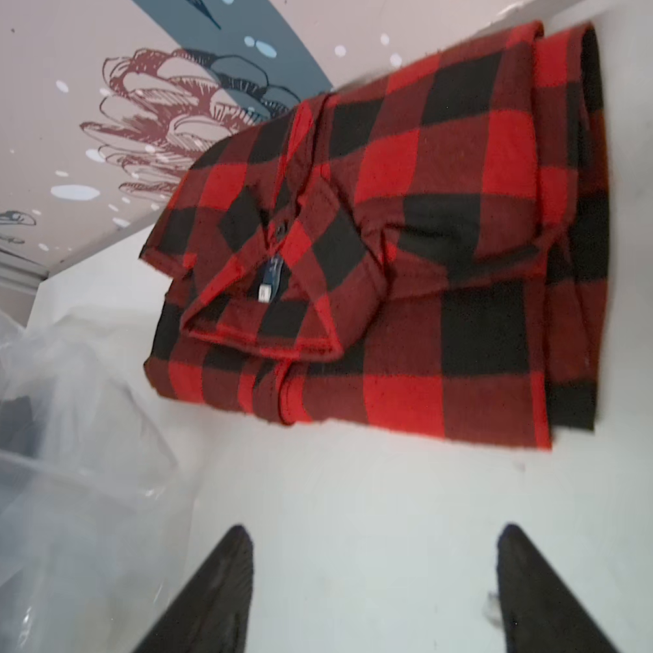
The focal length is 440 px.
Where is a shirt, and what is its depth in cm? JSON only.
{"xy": [376, 243], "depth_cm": 22.8}
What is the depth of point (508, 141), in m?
0.195
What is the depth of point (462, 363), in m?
0.194
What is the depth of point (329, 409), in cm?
22.9
